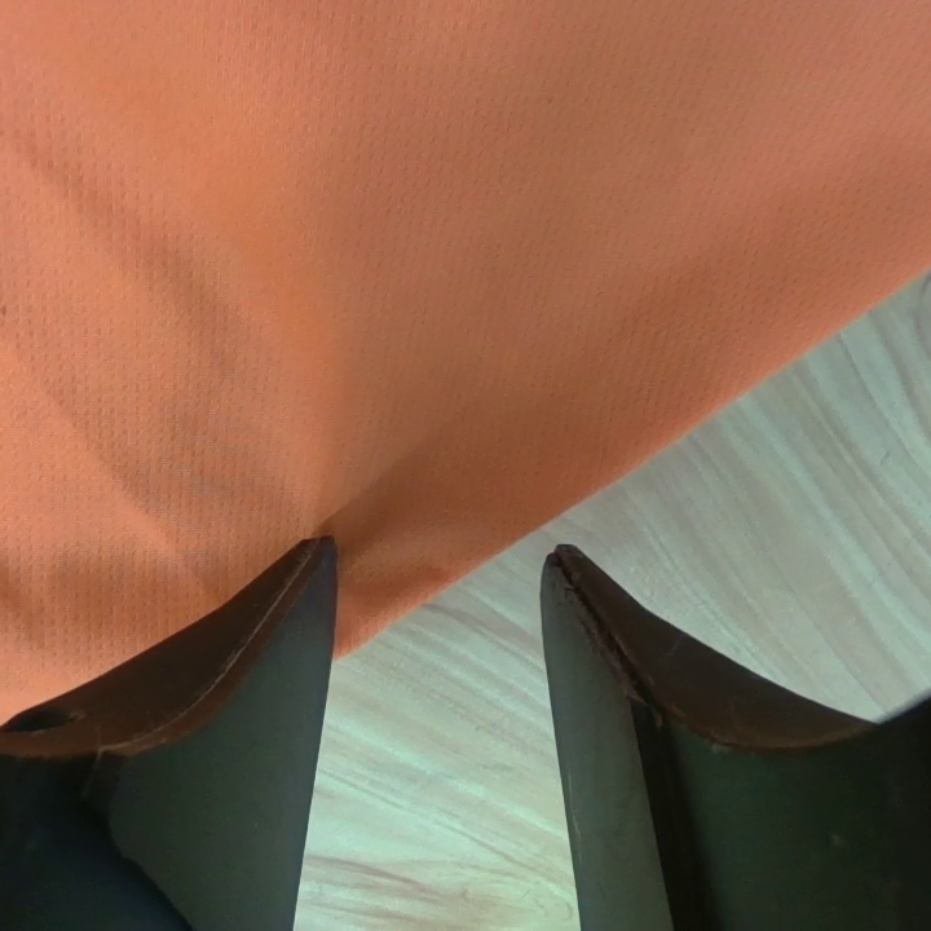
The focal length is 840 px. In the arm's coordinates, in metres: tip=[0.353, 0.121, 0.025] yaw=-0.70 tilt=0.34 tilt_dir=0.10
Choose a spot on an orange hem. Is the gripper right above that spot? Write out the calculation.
Orange hem: at (206, 291)
Going straight down, the gripper lands at: (423, 525)
Offset right in the picture ≈ -0.032 m
Offset up in the picture ≈ 0.052 m
Picture right, in the arm's axes = (cos(yaw), sin(yaw)) = (cos(-0.70), sin(-0.70)) = (0.765, -0.644)
Picture up, in the arm's axes = (-sin(yaw), cos(yaw)) = (0.644, 0.765)
Move = offset right * picture right + offset up * picture up = -0.032 * (0.765, -0.644) + 0.052 * (0.644, 0.765) = (0.009, 0.060) m
Goal = tip + move = (0.353, 0.121) + (0.009, 0.060) = (0.362, 0.181) m
Length of the move = sqrt(0.009^2 + 0.060^2) = 0.061 m
Lined up (within 0.02 m)? 0.061 >= 0.02, so no
